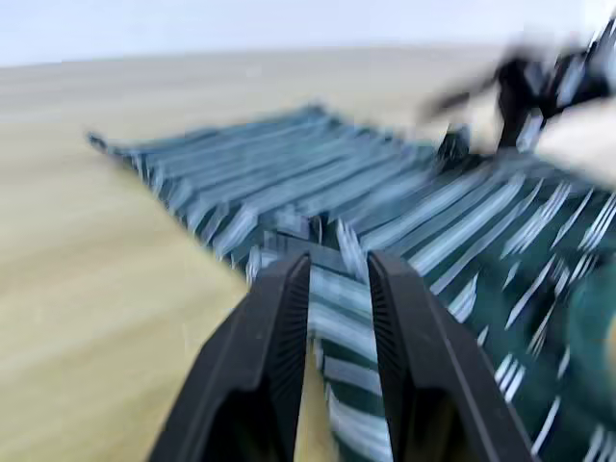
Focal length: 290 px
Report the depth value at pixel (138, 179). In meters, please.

0.269 meters

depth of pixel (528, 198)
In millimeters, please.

284 millimeters

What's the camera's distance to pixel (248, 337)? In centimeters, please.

5.9 centimeters

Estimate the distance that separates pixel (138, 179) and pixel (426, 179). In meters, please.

0.278 meters

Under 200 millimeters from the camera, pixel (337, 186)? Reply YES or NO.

NO

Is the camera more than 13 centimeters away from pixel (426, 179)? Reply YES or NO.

YES

